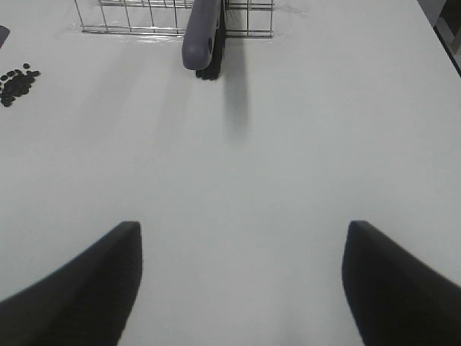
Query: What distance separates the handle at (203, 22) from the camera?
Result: 0.387m.
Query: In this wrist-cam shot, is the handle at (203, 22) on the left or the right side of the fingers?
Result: Left.
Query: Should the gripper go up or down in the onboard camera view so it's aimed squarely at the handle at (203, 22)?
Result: Up.
